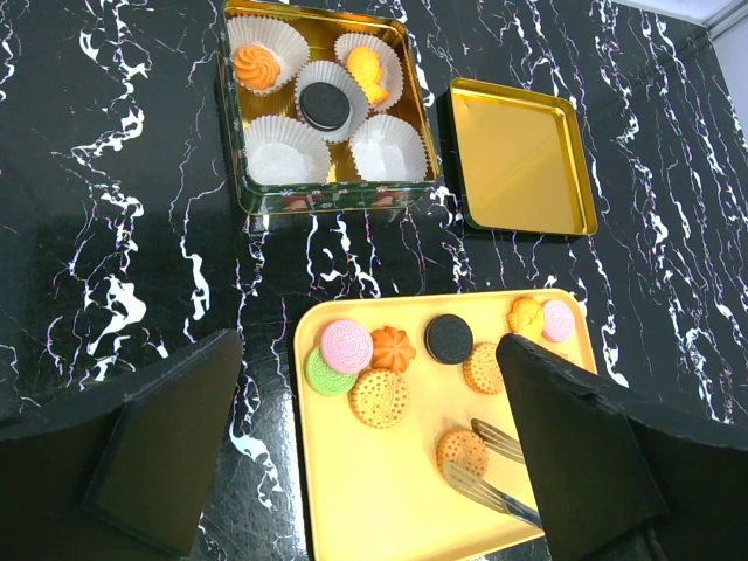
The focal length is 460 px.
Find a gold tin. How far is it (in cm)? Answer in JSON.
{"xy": [329, 201], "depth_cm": 38.8}
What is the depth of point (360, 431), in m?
0.37
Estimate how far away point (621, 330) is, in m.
0.51
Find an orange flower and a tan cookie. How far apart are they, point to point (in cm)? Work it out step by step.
Orange flower: pixel (395, 350), depth ~ 38.8 cm
Tan cookie: pixel (462, 450), depth ~ 39.1 cm
Difference in the image plane ~ 10.4 cm
Depth difference = 39.1 - 38.8 = 0.3 cm
Distance = sqrt(difference in the image plane**2 + depth difference**2) = sqrt(10.4**2 + 0.3**2) = 10.4 cm
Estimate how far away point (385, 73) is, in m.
0.45
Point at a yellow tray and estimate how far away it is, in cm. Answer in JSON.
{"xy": [374, 501], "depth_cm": 36.2}
